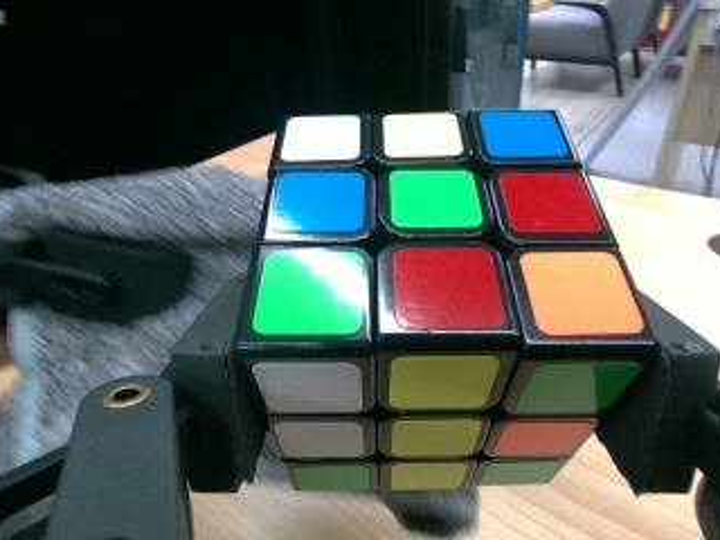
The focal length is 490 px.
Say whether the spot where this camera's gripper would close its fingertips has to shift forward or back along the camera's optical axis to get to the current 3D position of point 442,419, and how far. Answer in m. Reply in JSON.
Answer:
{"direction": "back", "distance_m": 0.031}

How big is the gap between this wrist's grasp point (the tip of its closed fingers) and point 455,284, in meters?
0.039

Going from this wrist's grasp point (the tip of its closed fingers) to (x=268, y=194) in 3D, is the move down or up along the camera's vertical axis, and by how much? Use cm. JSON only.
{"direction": "up", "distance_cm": 2.0}

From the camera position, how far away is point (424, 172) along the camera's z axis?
8.9 cm

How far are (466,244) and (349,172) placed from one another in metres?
0.026

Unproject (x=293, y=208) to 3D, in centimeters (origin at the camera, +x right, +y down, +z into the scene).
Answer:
(-1.1, -1.1, 8.4)

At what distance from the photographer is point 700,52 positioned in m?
1.234

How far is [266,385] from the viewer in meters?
0.074

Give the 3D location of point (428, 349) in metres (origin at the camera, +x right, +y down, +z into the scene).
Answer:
(0.010, 0.011, 0.068)

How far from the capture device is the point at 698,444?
0.068 meters

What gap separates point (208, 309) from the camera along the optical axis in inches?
3.23

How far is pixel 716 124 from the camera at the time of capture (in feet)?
4.228

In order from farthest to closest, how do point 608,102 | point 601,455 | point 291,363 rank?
1. point 608,102
2. point 601,455
3. point 291,363

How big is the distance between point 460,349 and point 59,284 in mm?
116

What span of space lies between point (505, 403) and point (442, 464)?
0.082 feet

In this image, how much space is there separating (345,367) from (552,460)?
0.167ft

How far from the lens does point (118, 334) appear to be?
5.59 inches

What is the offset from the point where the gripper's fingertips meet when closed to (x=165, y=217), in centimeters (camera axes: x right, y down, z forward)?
(-6.7, -2.1, 2.5)

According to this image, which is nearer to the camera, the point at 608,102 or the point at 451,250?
the point at 451,250

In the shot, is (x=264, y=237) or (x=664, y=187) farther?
(x=664, y=187)

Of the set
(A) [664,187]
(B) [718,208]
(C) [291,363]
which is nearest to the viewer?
(C) [291,363]

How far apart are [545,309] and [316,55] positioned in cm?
144.4

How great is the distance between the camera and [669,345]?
67 millimetres

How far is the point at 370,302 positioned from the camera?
0.236 feet

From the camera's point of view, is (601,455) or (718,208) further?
(718,208)

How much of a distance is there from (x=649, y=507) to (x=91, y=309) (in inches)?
9.16

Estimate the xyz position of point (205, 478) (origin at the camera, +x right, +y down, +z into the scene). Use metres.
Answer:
(-0.023, 0.032, 0.075)
